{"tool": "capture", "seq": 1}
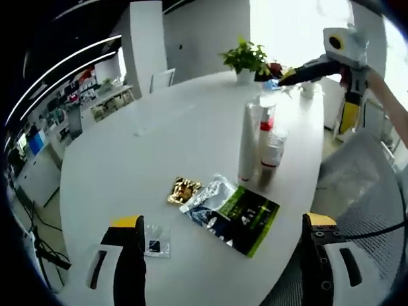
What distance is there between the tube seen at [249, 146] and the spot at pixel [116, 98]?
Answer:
Best guess: 4.055 m.
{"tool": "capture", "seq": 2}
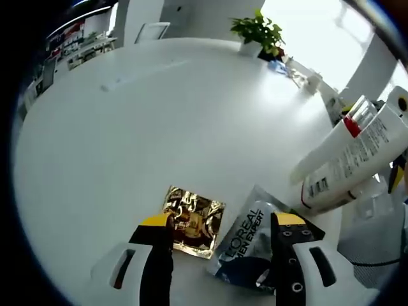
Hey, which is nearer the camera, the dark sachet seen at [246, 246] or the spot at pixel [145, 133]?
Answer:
The dark sachet seen at [246, 246] is nearer.
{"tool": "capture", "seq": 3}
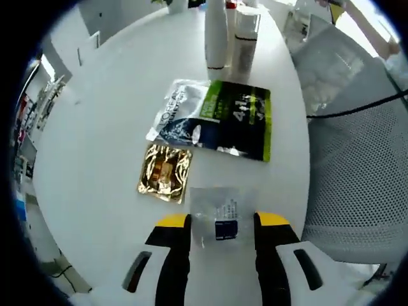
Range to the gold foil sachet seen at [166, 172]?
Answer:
0.152 m or so.
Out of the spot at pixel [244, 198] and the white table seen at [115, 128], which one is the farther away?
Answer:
The white table seen at [115, 128] is further away.
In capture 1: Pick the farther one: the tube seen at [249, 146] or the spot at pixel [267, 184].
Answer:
My answer is the spot at pixel [267, 184].
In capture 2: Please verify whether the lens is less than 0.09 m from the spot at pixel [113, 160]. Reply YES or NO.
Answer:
NO
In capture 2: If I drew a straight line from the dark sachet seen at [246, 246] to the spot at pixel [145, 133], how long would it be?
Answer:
They're about 0.186 m apart.
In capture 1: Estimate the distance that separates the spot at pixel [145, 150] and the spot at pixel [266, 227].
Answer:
Around 0.398 m.
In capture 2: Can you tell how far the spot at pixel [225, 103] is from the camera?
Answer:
I'd estimate 0.249 m.
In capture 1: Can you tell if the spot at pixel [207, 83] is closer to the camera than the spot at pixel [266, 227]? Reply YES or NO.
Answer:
NO
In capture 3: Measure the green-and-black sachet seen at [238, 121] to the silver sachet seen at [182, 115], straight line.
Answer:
About 0.076 m.
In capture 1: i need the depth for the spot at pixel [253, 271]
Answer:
Around 0.149 m.
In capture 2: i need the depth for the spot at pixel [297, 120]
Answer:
0.309 m, roughly.
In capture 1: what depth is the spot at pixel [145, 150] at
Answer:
0.425 m from the camera.
